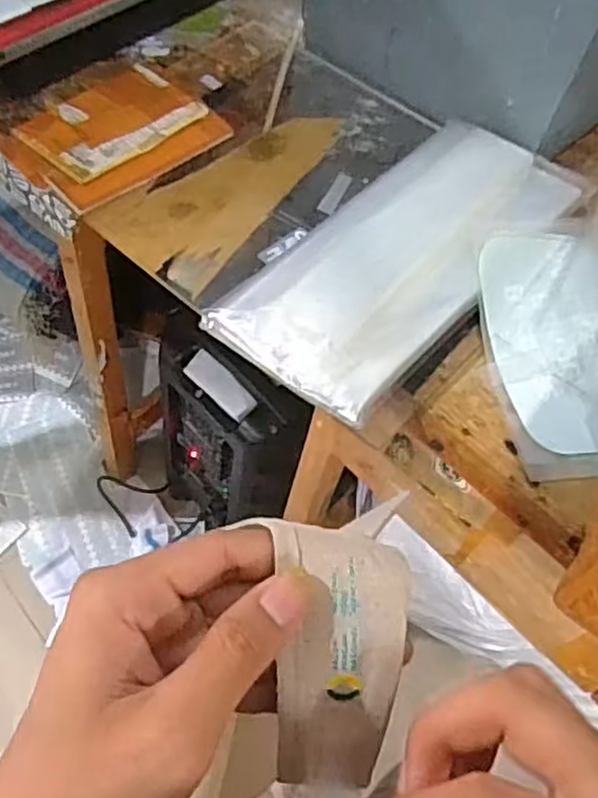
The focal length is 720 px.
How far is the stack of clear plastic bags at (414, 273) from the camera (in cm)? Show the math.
Endpoints: (506, 141), (272, 378)
Physical size ≈ 28.8 cm
Size in pixels = √((506 − 272)² + (378 − 141)²) = 333 px
Distance = focal length × physical size / size in pixels = 720 × 28.8 / 333 = 62.3 cm
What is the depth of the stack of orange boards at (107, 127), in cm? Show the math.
Endpoints: (7, 155), (232, 130)
Physical size ≈ 21.9 cm
Size in pixels = √((232 − 7)² + (155 − 130)²) = 226 px
Distance = focal length × physical size / size in pixels = 720 × 21.9 / 226 = 69.8 cm
